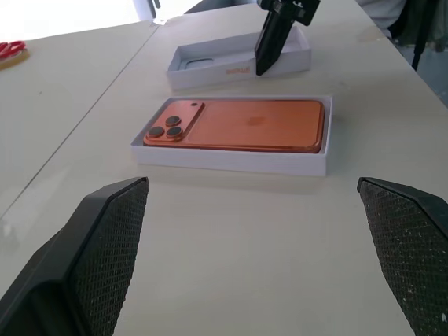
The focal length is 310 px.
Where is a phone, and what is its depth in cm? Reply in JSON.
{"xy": [239, 125], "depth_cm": 27.5}
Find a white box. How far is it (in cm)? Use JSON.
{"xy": [286, 163], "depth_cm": 24.1}
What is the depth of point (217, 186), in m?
0.258
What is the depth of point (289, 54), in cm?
36.6
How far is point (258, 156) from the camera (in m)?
0.243
